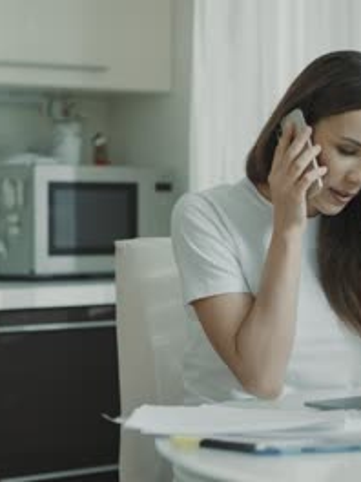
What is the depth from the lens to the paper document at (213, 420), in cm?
149.6
